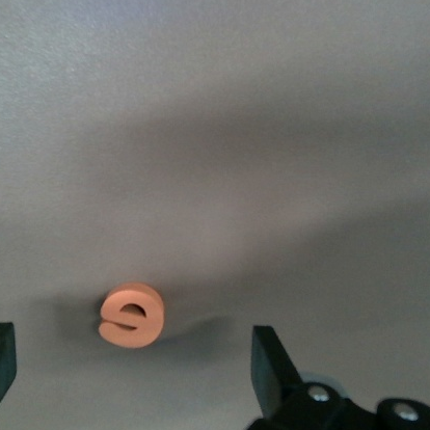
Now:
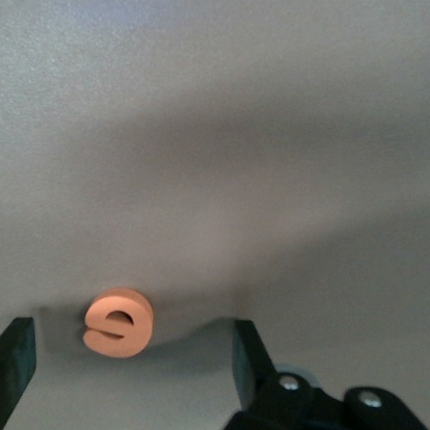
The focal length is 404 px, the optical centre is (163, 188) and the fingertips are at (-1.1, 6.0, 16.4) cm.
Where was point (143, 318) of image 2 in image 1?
[155, 310]
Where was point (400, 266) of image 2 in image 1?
[398, 260]
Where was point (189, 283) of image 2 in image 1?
[198, 277]
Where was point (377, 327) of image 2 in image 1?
[376, 316]
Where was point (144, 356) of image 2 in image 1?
[156, 345]
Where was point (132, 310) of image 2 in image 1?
[144, 303]
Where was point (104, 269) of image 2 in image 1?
[118, 265]
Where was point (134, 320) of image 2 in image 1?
[146, 312]
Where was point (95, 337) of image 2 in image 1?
[109, 328]
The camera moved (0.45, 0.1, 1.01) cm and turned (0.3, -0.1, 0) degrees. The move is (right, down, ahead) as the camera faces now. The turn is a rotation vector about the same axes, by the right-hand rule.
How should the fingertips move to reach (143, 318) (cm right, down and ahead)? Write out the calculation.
Match in image 1: (155, 310)
Lens distortion: small, but the parallax is too slight for a reliable depth
Estimated depth ≈ 14.7 cm
Right of the camera = (x - centre x) × depth / focal length = (143 - 163) × 14.7 / 404 = -0.7 cm
Down from the camera = (y - centre y) × depth / focal length = (318 - 188) × 14.7 / 404 = 4.7 cm
Offset = (right, down, depth) - fingertips = (-0.7, 4.7, 14.7) - (-1.1, 6.0, 16.4) = (0.4, -1.3, -1.7) cm
Would the fingertips close on that exact spot? maybe
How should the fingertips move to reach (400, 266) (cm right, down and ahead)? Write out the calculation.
Match in image 1: (398, 260)
Lens distortion: small
With the camera's turn undone = (398, 260) rotated by (-0.3, 0.1, 0) degrees = (399, 262)
Parallax in y = 262 - 266 = -4 px, too small to triangulate
Estimated depth ≈ 14.7 cm
Right of the camera = (x - centre x) × depth / focal length = (400 - 163) × 14.7 / 404 = 8.6 cm
Down from the camera = (y - centre y) × depth / focal length = (266 - 188) × 14.7 / 404 = 2.8 cm
Offset = (right, down, depth) - fingertips = (8.6, 2.8, 14.7) - (-1.1, 6.0, 16.4) = (9.7, -3.2, -1.7) cm
Would the fingertips close on that exact spot? no
